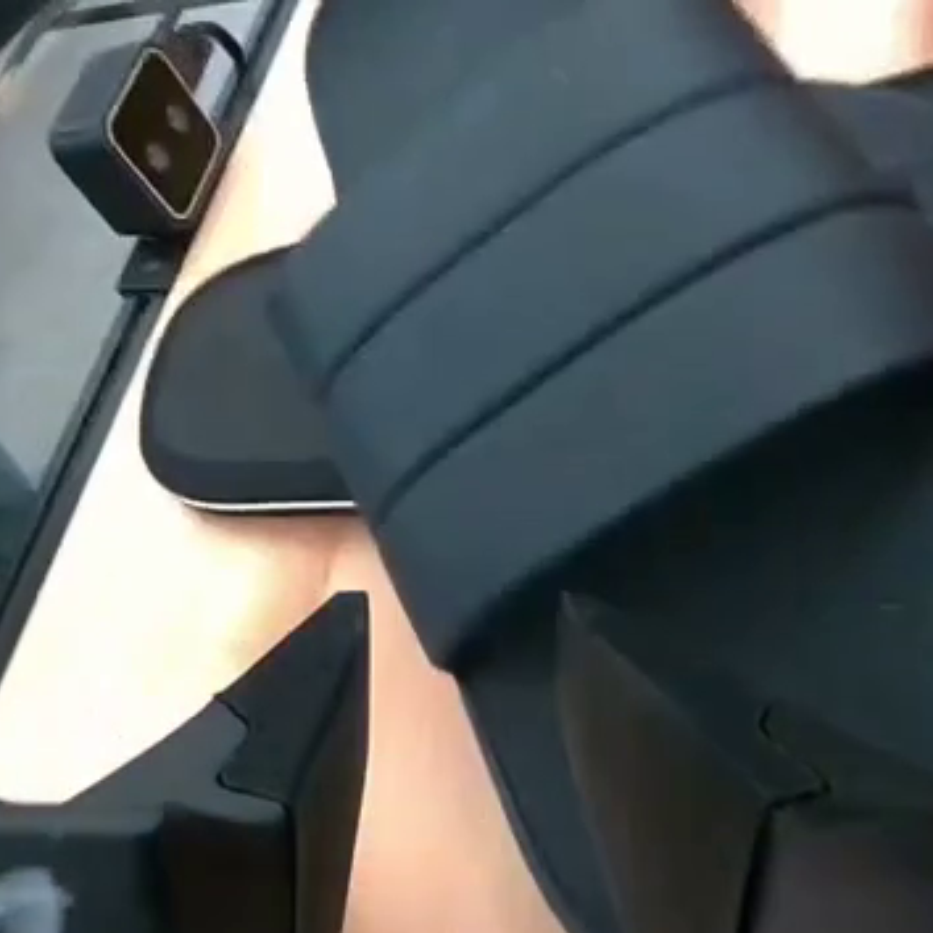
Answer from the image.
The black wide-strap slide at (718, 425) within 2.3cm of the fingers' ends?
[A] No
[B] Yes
A
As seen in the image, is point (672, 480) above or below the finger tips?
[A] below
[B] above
B
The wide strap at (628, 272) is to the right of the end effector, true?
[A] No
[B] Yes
B
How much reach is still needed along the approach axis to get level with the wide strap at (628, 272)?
1.3cm
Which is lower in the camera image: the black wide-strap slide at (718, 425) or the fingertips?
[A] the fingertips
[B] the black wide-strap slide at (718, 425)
A
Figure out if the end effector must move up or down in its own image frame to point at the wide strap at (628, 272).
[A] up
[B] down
A
